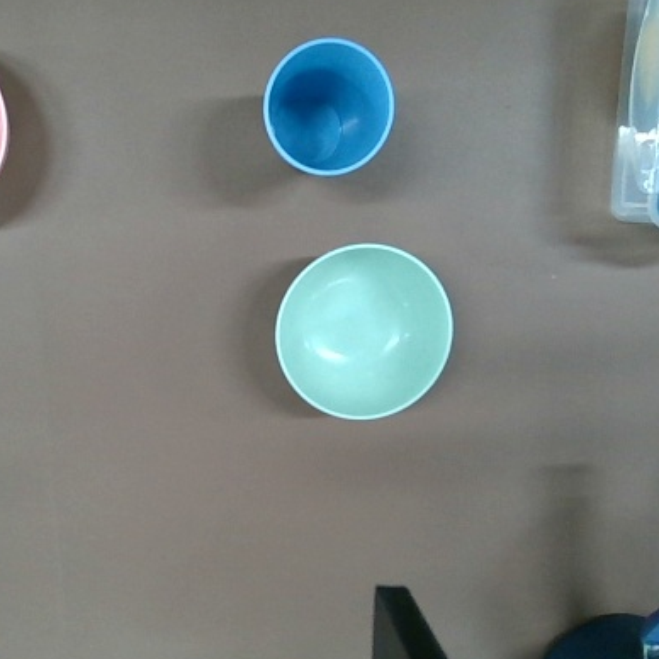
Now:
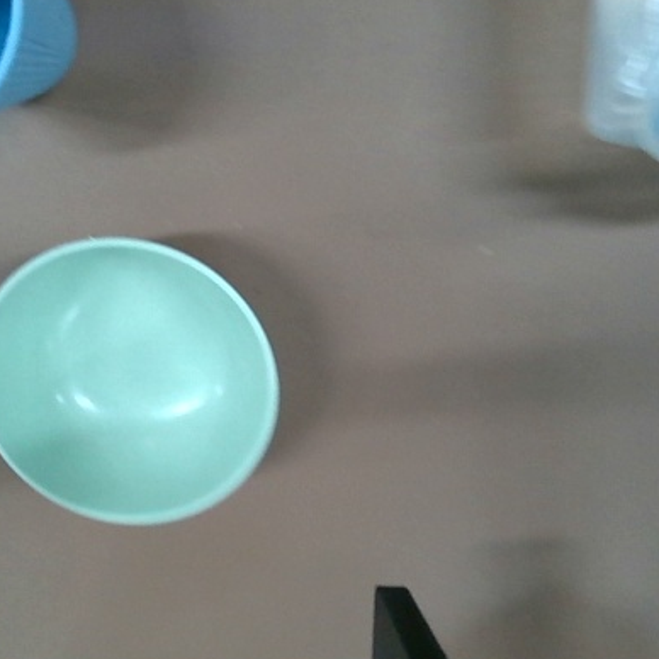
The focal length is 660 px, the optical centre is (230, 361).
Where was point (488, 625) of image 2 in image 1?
[540, 528]
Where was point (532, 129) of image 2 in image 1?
[581, 211]
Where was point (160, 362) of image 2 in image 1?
[357, 330]
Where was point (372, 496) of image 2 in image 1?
[475, 429]
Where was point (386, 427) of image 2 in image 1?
[488, 382]
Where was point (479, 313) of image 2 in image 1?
[547, 313]
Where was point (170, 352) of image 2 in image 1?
[365, 324]
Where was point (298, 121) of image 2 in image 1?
[457, 195]
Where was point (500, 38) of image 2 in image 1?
[567, 162]
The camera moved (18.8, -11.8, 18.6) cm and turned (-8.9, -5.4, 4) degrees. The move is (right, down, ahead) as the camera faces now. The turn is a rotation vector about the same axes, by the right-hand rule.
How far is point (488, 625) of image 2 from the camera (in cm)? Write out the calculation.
Match in image 1: (540, 528)
Lens distortion: small
Corrected for the turn = (540, 528) rotated by (8.9, 5.4, -4) degrees = (619, 403)
Disparity in y = 403 - 625 = -222 px
Pixels from centre = 403 - 361 = 42 px
Depth = (focal length * move down - pixels from centre * move ahead) / disparity = (660 * (-11.8) - 42 * 18.6) / (-222) = (-7788 - 781.2) / (-222) = -8569.2 / (-222) = 38.6 cm
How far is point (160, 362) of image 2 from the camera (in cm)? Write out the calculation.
Match in image 1: (357, 330)
Lens distortion: small
Corrected for the turn = (357, 330) rotated by (8.9, 5.4, -4) degrees = (420, 212)
Disparity in x = 420 - 160 = 260 px
Pixels from centre = 420 - 230 = 190 px
Depth = (focal length * move right - pixels from centre * move ahead) / disparity = (660 * 18.8 - 190 * 18.6) / 260 = (12408 - 3534) / 260 = 8874 / 260 = 34.1 cm
